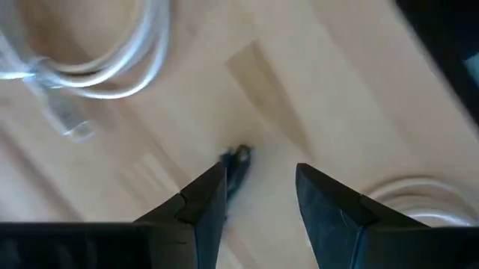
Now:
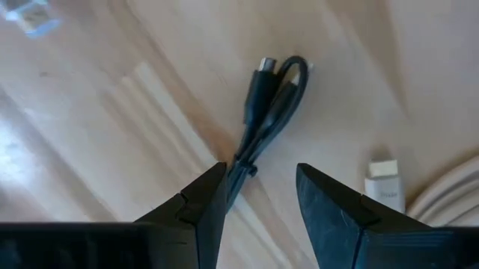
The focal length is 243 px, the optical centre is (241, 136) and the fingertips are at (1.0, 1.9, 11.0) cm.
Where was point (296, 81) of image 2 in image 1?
[243, 159]
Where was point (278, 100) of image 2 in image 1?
[235, 171]
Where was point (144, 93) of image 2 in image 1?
[149, 173]
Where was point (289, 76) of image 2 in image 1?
[239, 157]
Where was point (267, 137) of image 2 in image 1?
[232, 196]
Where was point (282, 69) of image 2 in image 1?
[236, 153]
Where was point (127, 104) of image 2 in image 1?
[137, 181]
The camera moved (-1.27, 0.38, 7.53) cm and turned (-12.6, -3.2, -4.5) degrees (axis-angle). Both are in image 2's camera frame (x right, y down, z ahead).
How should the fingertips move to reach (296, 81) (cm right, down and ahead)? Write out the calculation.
Same point in image 1: (243, 159)
Lens distortion: small
With the camera's turn undone = (243, 159) rotated by (12.6, 3.2, 4.5) degrees = (257, 106)
Parallax in x = 257 − 296 = -39 px
Pixels from centre = 257 − 241 = 16 px
Depth = (focal length × move right − pixels from centre × move ahead) / parallax = (243 × (-1.27) − 16 × 7.53) / (-39) = (-308.61 − 120.48) / (-39) = -429.09 / (-39) = 11.0 cm
Right of the camera = (x − centre x) × depth / focal length = (296 − 241) × 11.0 / 243 = 2.5 cm
Down from the camera = (y − centre y) × depth / focal length = (81 − 136) × 11.0 / 243 = -2.5 cm
From the fingertips = (right, down, depth) − fingertips = (2.5, -2.5, 11.0) − (1.0, 1.9, 11.0) = (1.5, -4.4, 0.0) cm
Between the fingers? no
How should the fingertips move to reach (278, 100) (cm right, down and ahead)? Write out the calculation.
Same point in image 1: (235, 171)
Lens distortion: small
With the camera's turn undone = (235, 171) rotated by (12.6, 3.2, 4.5) degrees = (248, 117)
Parallax in x = 248 − 278 = -30 px
Pixels from centre = 248 − 241 = 7 px
Depth = (focal length × move right − pixels from centre × move ahead) / parallax = (243 × (-1.27) − 7 × 7.53) / (-30) = (-308.61 − 52.71) / (-30) = -361.32 / (-30) = 12.0 cm
Right of the camera = (x − centre x) × depth / focal length = (278 − 241) × 12.0 / 243 = 1.8 cm
Down from the camera = (y − centre y) × depth / focal length = (100 − 136) × 12.0 / 243 = -1.8 cm
From the fingertips = (right, down, depth) − fingertips = (1.8, -1.8, 12.0) − (1.0, 1.9, 11.0) = (0.8, -3.7, 1.0) cm
Between the fingers? no
